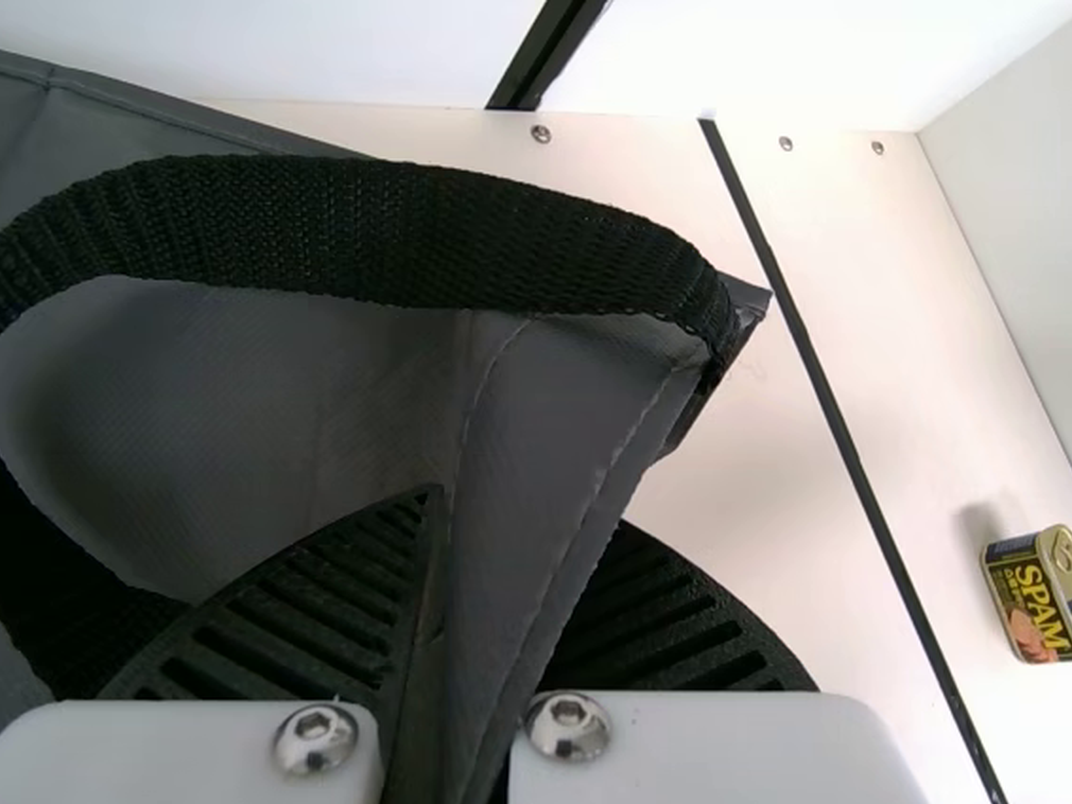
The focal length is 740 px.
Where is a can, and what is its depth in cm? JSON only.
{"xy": [1037, 572], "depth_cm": 54.6}
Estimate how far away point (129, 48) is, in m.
0.354
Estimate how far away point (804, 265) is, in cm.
58.4
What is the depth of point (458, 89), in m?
0.459
